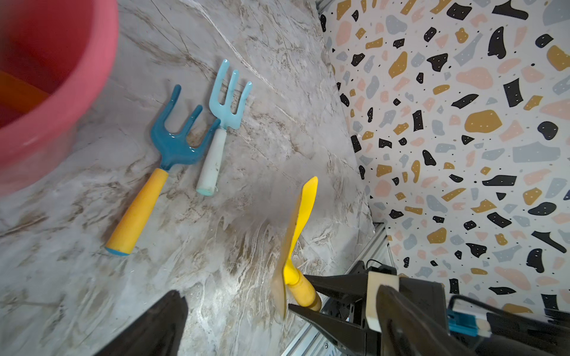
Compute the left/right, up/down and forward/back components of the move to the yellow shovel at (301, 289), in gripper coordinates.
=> 2.0 centimeters right, 9.0 centimeters down, 7.2 centimeters forward
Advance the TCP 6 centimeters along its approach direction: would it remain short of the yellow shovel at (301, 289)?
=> yes
